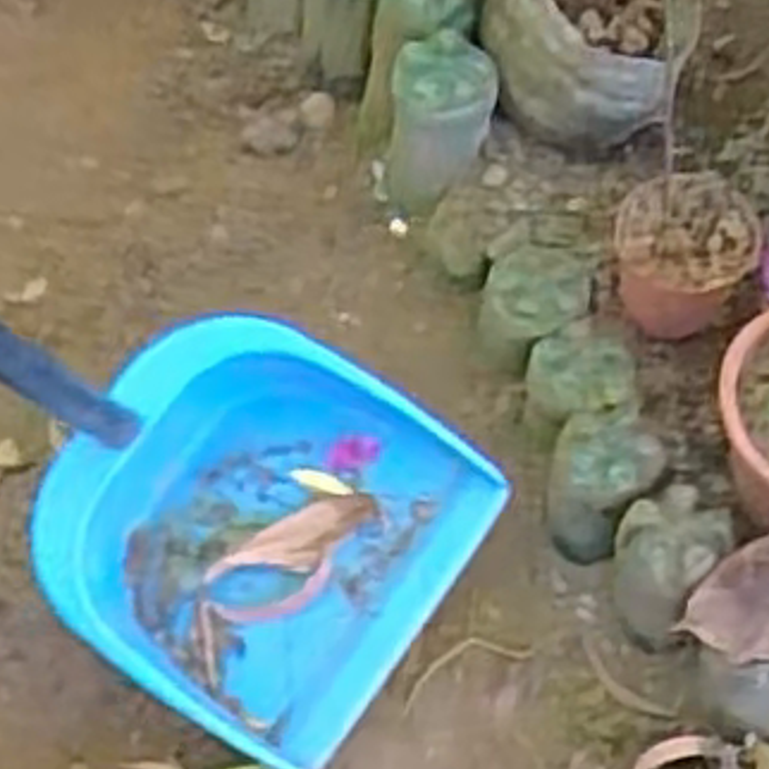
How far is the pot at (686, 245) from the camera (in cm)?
117.1
